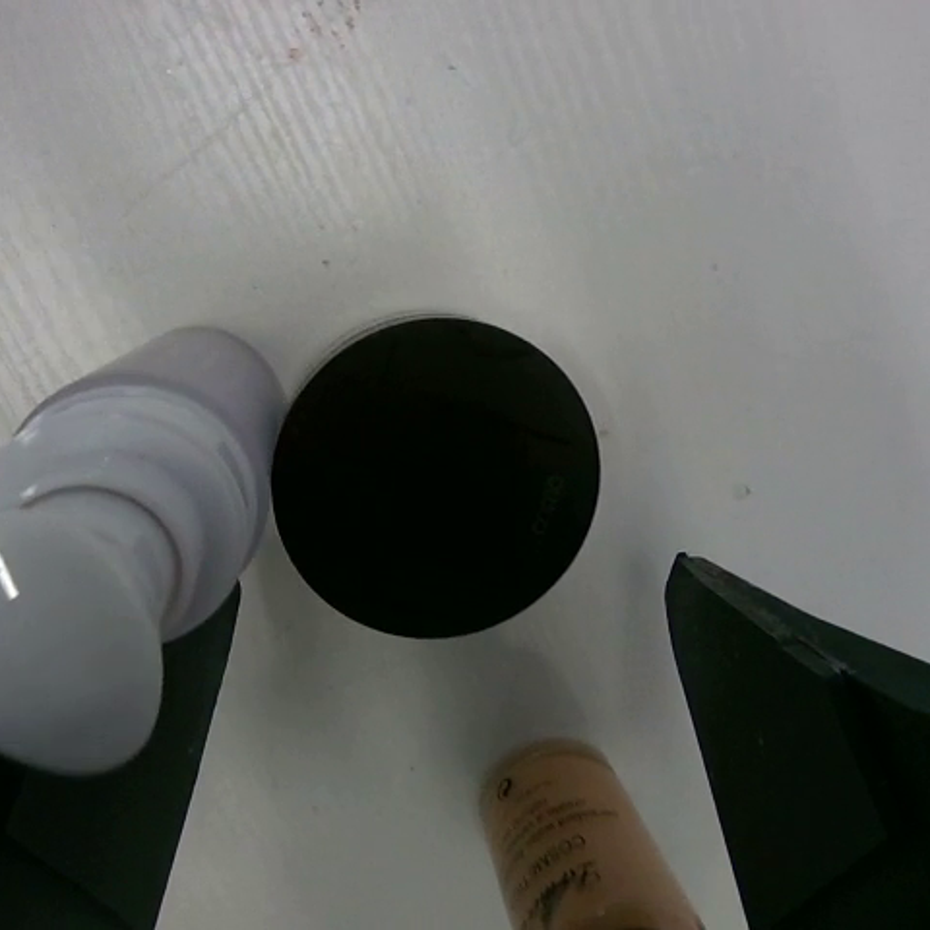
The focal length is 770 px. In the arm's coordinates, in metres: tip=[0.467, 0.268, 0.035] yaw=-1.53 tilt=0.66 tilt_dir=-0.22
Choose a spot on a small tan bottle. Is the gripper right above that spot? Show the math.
Small tan bottle: at (580, 863)
Spot straight below the gripper: (446, 568)
Offset right in the picture ≈ 0.024 m
Offset up in the picture ≈ -0.059 m
Picture right, in the arm's axes = (cos(yaw), sin(yaw)) = (cos(-1.53), sin(-1.53)) = (0.041, -0.999)
Picture up, in the arm's axes = (-sin(yaw), cos(yaw)) = (0.999, 0.041)
Move = offset right × picture right + offset up × picture up = 0.024 × (0.041, -0.999) + (-0.059) × (0.999, 0.041) = (-0.058, -0.026) m
New position = tip + move = (0.467, 0.268) + (-0.058, -0.026) = (0.409, 0.242) m
Length of the move = √((-0.058)² + (-0.026)²) = 0.064 m
Lined up (within 0.02 m)? 0.064 ≥ 0.02, so no
